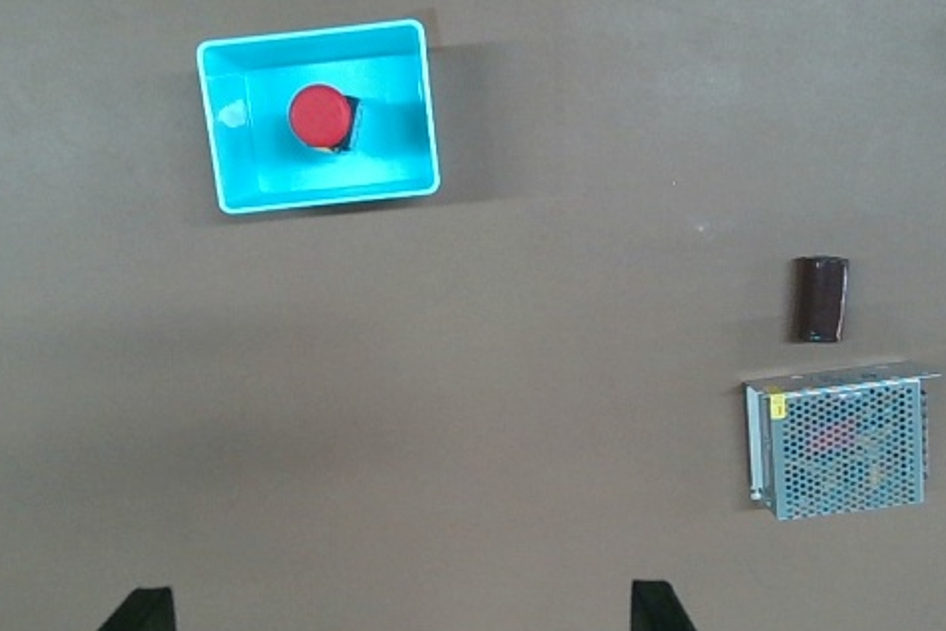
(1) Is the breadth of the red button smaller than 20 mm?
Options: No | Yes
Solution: No
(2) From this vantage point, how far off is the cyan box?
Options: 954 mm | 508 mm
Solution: 508 mm
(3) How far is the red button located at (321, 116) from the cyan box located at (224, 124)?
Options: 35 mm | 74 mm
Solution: 74 mm
